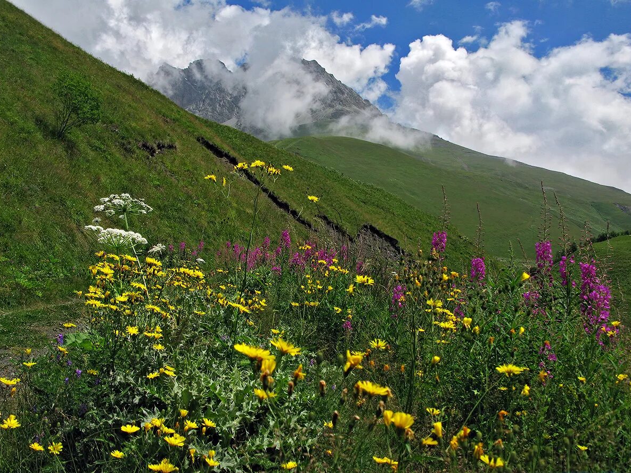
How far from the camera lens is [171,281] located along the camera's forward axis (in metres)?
5.20

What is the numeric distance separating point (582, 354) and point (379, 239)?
2305cm

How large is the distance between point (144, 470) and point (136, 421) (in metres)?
0.45

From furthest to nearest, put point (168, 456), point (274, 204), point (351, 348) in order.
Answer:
point (274, 204)
point (351, 348)
point (168, 456)

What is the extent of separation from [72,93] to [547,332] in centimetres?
1560

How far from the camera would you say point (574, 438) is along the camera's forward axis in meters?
2.56

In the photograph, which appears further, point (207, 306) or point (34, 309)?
point (34, 309)

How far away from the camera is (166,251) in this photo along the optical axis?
11646 mm

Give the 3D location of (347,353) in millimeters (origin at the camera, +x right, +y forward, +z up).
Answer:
(144, 1795, -516)

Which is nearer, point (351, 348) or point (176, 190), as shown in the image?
point (351, 348)

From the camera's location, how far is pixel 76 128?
48.2 ft

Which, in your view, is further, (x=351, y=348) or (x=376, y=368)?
(x=351, y=348)

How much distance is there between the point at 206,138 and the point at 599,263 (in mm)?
21575

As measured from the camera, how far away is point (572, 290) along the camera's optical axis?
4.98 metres

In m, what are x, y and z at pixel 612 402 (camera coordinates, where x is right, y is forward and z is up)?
(2.05, 2.80, -1.14)

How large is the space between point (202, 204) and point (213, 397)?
1425 cm

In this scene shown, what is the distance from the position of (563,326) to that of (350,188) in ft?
96.2

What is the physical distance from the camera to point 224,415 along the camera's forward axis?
9.10 ft

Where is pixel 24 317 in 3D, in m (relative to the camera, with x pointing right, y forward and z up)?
(-4.82, 6.71, -1.35)

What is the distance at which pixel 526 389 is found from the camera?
249 cm

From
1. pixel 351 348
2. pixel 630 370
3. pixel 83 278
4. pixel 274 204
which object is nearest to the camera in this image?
pixel 630 370

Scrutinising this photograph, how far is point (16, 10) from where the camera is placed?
2066cm

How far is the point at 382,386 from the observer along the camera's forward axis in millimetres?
3858
